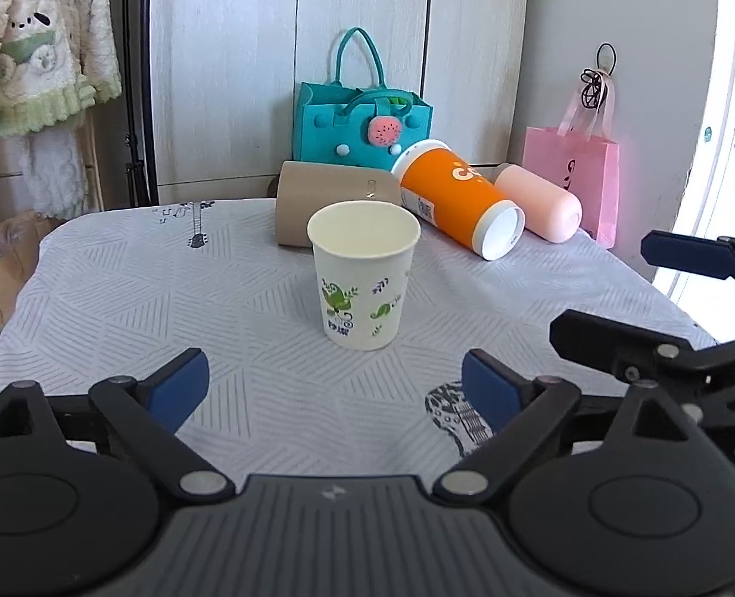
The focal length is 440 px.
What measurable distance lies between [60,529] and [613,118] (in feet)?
3.820

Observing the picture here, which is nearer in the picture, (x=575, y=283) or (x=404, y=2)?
(x=575, y=283)

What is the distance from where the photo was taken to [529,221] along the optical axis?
465 mm

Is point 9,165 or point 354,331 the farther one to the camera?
point 9,165

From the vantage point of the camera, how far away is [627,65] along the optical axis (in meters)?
0.810

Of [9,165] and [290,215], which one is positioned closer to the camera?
[290,215]

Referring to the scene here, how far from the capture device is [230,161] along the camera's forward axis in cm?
99.2

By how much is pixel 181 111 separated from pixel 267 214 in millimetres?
638

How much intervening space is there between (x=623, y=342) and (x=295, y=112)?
38.87 inches

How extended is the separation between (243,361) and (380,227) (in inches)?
4.72

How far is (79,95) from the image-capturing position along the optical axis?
0.565m

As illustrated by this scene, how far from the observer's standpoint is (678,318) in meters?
0.359

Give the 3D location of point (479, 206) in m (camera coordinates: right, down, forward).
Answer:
(0.103, -0.082, 0.391)

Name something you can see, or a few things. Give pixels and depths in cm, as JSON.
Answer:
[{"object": "pink cup", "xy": [539, 201], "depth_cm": 45.0}, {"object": "wardrobe", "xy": [355, 3], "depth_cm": 88.4}, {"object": "beige cup", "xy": [326, 191], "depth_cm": 35.2}, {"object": "grey patterned tablecloth", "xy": [135, 301], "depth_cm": 29.8}, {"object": "orange cup", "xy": [458, 204], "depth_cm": 40.5}]

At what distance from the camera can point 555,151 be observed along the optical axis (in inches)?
40.26

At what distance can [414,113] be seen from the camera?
0.894 m

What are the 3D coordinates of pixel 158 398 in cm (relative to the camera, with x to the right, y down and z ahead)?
(-5.3, 2.7, 10.3)

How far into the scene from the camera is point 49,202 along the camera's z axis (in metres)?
0.816
